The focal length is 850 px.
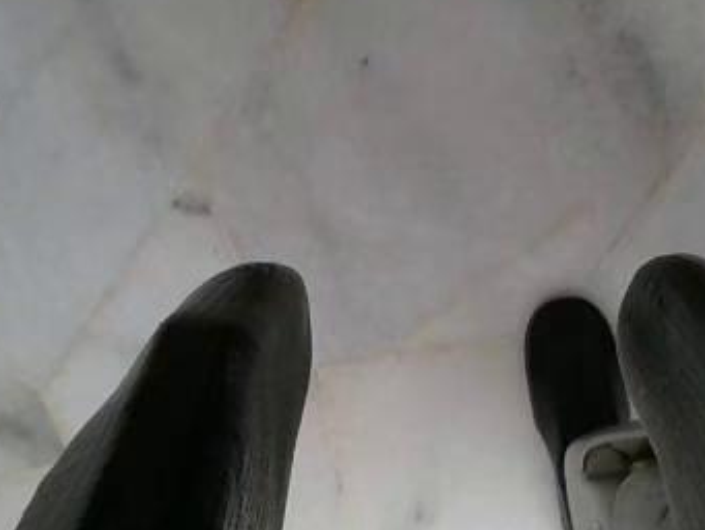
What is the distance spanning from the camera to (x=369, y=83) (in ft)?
2.202

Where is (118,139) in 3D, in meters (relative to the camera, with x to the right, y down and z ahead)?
(-0.192, -0.104, 0.712)

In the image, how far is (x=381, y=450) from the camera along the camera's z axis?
0.671 m

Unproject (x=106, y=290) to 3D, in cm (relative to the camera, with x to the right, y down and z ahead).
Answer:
(-20.2, 2.1, 71.3)

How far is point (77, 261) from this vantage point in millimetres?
718

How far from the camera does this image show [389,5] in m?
0.667

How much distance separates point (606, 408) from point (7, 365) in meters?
0.486

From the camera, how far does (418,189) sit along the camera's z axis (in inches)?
26.19

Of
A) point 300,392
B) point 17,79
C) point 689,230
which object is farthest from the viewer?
point 17,79

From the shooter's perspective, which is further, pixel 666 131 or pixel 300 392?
pixel 666 131

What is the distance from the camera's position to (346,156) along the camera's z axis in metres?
0.675

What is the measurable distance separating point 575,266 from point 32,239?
17.56 inches

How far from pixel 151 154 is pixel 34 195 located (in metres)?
0.108

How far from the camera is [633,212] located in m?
0.639

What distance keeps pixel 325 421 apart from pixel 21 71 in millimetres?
389

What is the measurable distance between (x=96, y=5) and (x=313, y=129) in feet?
0.706

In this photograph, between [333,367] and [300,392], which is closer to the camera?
[300,392]

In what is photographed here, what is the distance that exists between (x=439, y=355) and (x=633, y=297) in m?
0.568

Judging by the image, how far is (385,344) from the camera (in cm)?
67.0

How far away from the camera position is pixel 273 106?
0.686m

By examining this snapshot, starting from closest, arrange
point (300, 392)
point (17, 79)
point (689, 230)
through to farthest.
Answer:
point (300, 392)
point (689, 230)
point (17, 79)

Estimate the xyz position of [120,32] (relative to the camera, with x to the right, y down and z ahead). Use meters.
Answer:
(-0.192, -0.194, 0.711)
